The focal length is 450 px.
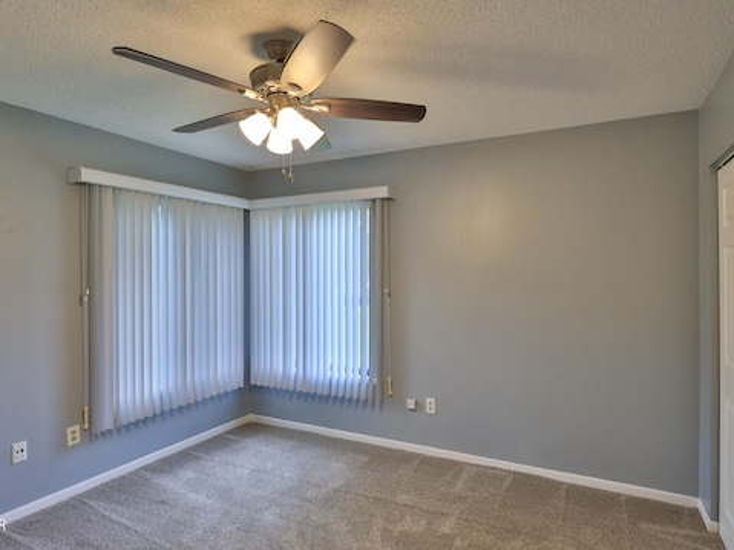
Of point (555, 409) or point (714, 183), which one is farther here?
point (555, 409)

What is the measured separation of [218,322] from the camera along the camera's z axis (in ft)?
12.9

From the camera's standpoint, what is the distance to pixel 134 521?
265 cm

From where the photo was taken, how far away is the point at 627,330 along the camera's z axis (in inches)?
109

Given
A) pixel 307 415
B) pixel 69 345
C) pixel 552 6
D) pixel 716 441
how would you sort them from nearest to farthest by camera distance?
pixel 552 6, pixel 716 441, pixel 69 345, pixel 307 415

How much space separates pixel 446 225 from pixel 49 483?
3.10 metres

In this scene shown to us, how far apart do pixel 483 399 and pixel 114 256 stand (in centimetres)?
278

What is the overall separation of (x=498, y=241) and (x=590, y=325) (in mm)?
842

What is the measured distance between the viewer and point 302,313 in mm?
3948

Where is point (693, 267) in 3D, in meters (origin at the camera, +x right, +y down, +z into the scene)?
(1.98, -0.05, 2.59)

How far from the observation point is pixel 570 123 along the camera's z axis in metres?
2.86

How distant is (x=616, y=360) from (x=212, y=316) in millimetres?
3130

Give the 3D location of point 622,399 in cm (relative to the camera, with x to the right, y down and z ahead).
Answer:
(166, 80, 280)

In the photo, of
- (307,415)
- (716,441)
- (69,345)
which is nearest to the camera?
(716,441)

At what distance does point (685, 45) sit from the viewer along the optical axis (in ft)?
6.07

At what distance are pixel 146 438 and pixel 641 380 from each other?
351 cm

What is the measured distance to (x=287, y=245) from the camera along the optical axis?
402 centimetres

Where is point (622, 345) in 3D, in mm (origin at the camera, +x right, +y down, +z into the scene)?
(1656, 455, 2792)

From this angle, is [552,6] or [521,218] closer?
[552,6]

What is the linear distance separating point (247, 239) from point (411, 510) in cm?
275

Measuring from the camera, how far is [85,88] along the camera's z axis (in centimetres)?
245

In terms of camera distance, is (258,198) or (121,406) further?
(258,198)

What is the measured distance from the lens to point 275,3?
165 cm
